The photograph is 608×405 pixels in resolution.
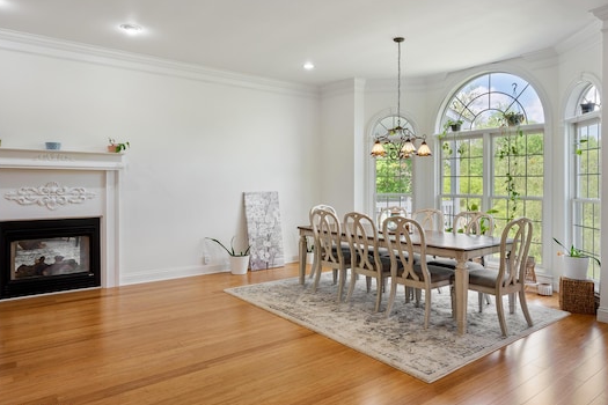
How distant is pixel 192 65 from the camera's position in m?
6.06

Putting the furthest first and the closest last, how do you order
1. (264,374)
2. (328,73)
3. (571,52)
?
(328,73)
(571,52)
(264,374)

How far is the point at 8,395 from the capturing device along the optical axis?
2.77 m

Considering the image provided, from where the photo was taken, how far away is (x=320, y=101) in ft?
24.6

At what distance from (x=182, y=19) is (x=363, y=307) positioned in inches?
136

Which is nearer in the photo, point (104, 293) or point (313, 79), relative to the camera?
point (104, 293)

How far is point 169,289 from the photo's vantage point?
5.39 m

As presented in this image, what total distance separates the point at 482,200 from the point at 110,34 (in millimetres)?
5271

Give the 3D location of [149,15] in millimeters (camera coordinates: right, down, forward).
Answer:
(-1515, -1843, 4208)

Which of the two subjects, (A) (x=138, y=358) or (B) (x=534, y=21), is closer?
(A) (x=138, y=358)

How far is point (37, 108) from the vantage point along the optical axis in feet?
16.4

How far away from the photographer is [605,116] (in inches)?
155

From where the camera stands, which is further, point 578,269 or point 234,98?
point 234,98

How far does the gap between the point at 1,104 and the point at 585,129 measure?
21.7 ft

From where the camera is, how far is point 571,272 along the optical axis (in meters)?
4.40

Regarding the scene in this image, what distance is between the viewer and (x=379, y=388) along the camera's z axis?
110 inches

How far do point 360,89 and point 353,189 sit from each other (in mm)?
1633

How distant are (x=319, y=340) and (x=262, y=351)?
502mm

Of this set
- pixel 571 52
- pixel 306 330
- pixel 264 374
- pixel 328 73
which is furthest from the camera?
pixel 328 73

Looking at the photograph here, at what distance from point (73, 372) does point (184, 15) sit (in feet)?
10.7

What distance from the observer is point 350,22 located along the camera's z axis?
4.37 meters

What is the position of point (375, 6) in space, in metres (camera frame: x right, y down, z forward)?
(0.67, -1.83, 3.93)

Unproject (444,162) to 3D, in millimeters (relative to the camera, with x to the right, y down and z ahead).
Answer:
(2208, -630, 6671)
